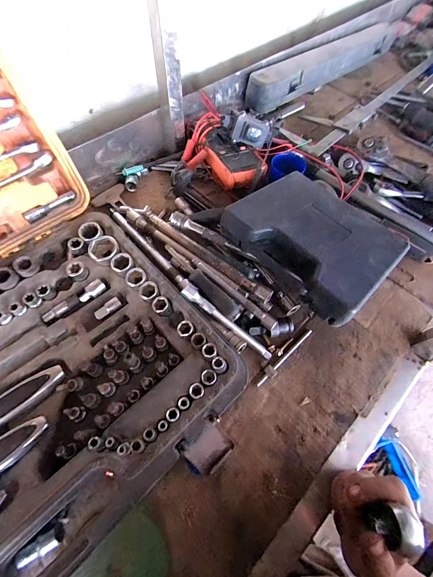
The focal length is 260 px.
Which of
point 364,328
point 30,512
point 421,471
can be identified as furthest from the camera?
point 421,471

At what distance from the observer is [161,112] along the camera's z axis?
477mm

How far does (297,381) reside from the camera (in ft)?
1.17

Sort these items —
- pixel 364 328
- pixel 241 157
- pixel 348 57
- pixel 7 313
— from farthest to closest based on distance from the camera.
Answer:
pixel 348 57
pixel 241 157
pixel 364 328
pixel 7 313

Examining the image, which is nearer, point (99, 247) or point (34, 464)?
point (34, 464)

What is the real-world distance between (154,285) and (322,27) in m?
0.90

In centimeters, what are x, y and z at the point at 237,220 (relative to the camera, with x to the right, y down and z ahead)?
(3.1, -9.8, 37.6)

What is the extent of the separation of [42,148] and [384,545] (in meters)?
0.59

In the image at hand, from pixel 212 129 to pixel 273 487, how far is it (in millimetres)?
584

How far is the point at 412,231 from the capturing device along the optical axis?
45.0 centimetres

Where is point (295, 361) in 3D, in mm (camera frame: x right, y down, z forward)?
(113, 103, 369)

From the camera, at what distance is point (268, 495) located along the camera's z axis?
11.83 inches

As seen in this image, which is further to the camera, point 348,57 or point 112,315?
point 348,57

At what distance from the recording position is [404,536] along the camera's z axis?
21.4cm

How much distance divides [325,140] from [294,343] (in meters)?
0.43

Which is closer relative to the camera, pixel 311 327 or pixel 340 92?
pixel 311 327

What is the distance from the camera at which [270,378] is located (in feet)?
1.17

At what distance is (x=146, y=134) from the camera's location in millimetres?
491

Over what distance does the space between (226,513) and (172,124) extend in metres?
0.60

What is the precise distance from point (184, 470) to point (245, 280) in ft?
0.81

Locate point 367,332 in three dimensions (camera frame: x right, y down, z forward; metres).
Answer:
(0.224, 0.066, 0.387)

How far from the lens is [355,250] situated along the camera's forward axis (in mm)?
374

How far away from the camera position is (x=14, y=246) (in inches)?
15.01
